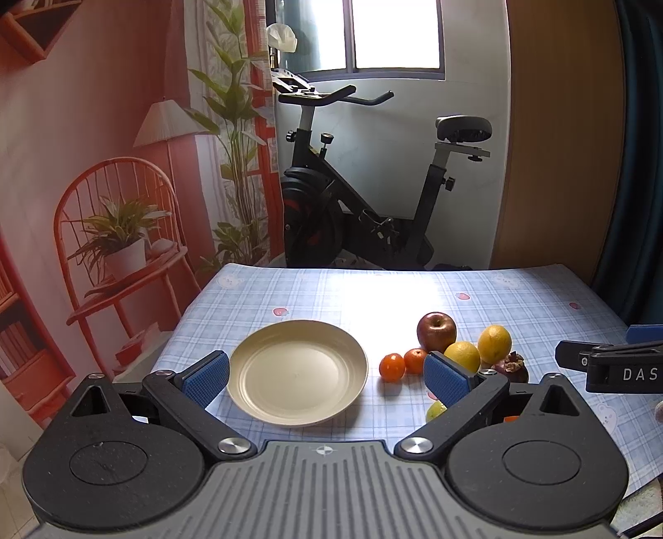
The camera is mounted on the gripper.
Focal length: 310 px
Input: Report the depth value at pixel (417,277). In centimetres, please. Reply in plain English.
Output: In camera coordinates, pixel (417,277) has a depth of 64.8 cm.
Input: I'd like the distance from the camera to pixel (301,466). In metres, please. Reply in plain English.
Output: From the lens, pixel (301,466) is about 0.055 m away.
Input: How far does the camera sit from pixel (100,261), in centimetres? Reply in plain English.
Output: Looking through the camera, pixel (100,261) is about 68.1 cm away.
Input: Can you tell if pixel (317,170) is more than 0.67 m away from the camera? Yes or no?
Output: yes
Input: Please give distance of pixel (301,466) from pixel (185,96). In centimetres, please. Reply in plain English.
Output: Between pixel (301,466) and pixel (185,96), the distance is 102.2 cm.
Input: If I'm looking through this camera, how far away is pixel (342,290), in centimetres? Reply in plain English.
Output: From the lens, pixel (342,290) is about 61.7 cm away.
